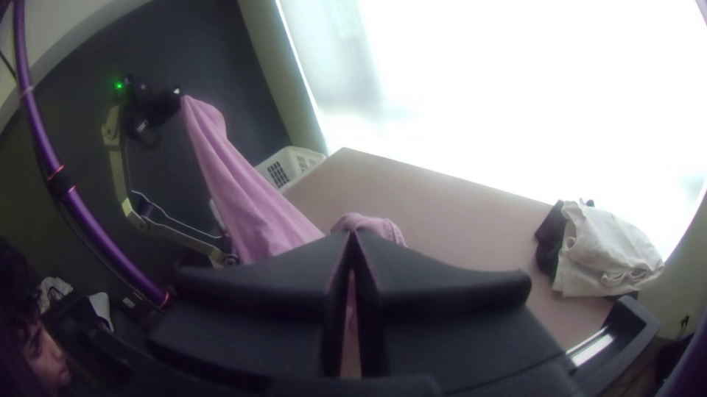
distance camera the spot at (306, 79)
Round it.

Roughly 137 cm.

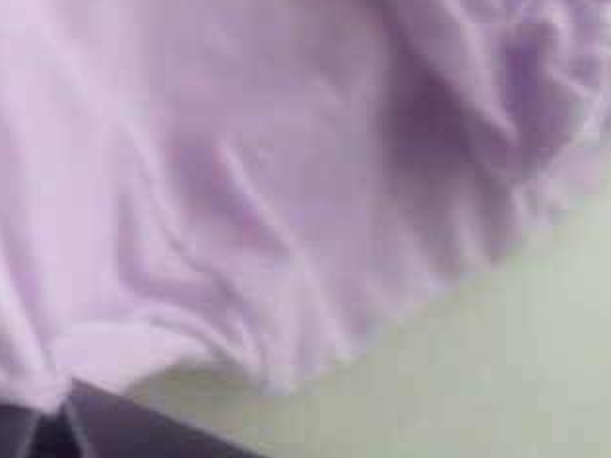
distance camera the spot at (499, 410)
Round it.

Roughly 19 cm.

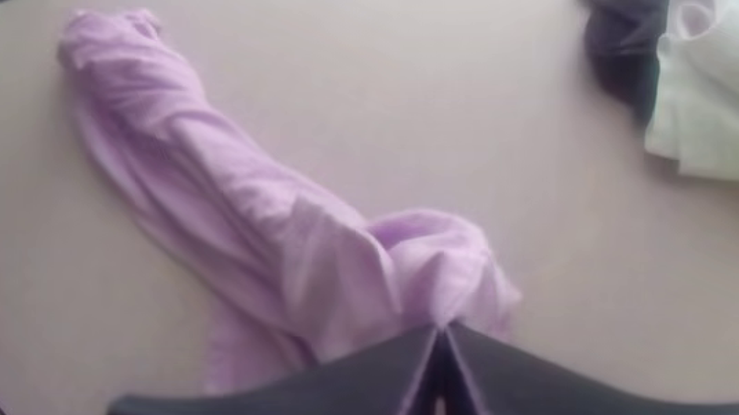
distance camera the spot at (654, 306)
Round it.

Roughly 28 cm.

